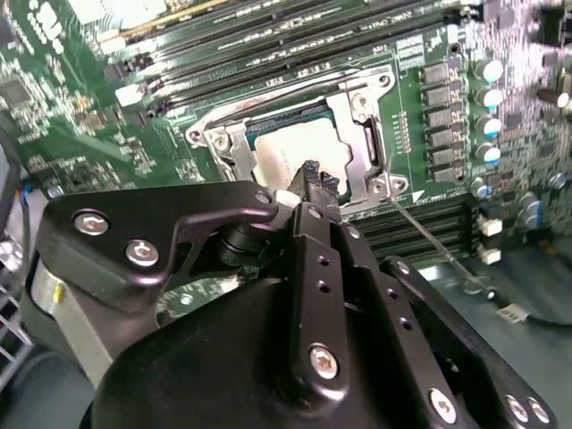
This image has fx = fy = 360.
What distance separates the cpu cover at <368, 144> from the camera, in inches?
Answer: 6.8 inches
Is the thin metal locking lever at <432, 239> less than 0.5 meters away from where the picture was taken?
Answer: yes
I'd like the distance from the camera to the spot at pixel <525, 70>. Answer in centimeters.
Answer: 15.9 centimeters
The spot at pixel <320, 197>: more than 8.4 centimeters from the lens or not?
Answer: yes
